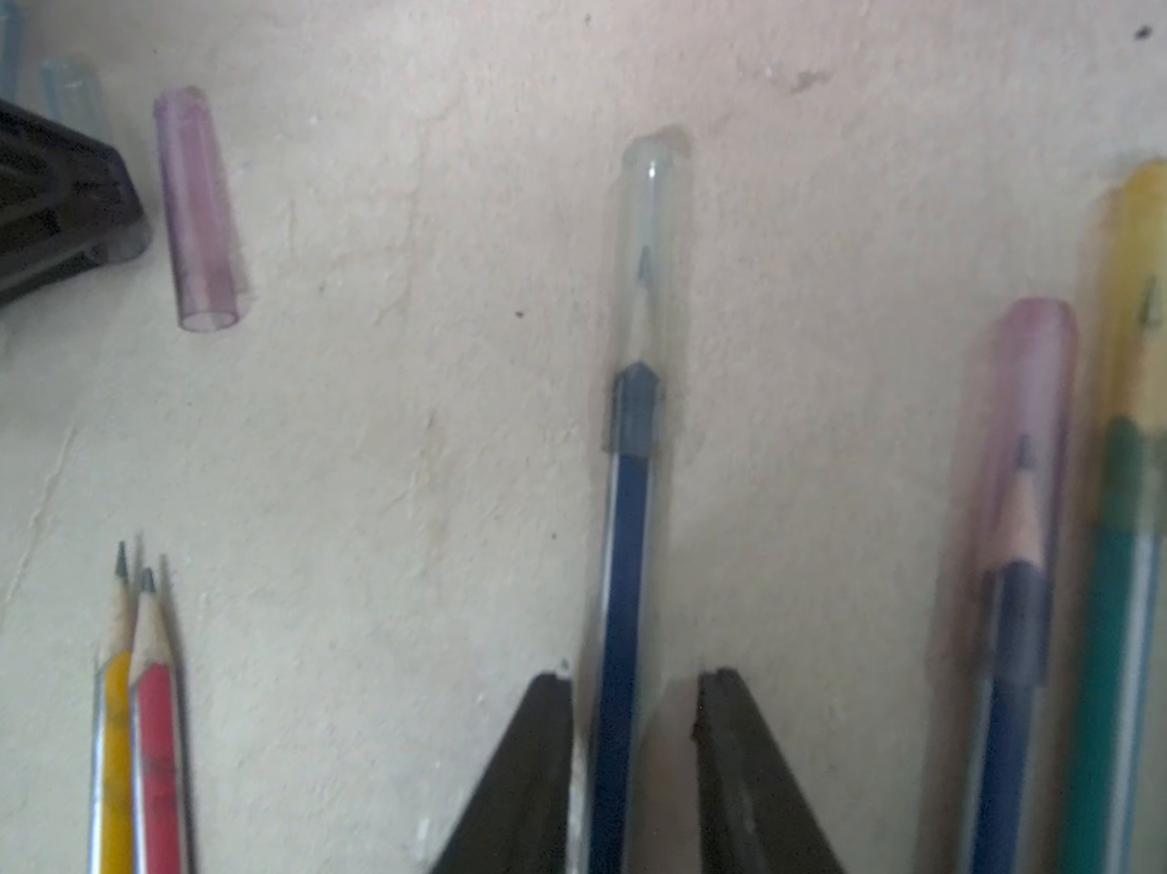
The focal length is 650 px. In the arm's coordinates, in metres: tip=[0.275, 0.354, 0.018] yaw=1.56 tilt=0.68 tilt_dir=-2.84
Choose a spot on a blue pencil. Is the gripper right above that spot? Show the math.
Blue pencil: at (617, 579)
Spot straight below the gripper: (642, 716)
Gap right in the picture: about -0.004 m
Gap up in the picture: about 0.018 m
Picture right, in the arm's axes = (cos(yaw), sin(yaw)) = (cos(1.56), sin(1.56)) = (0.011, 1.000)
Picture up, in the arm's axes = (-sin(yaw), cos(yaw)) = (-1.000, 0.011)
Move = gap right * picture right + gap up * picture up = -0.004 * (0.011, 1.000) + 0.018 * (-1.000, 0.011) = (-0.018, -0.004) m
Target = tip + move = (0.275, 0.354) + (-0.018, -0.004) = (0.257, 0.350) m
Length of the move = sqrt((-0.018)^2 + (-0.004)^2) = 0.018 m
Lined up (within 0.02 m)? 0.018 < 0.02, so yes
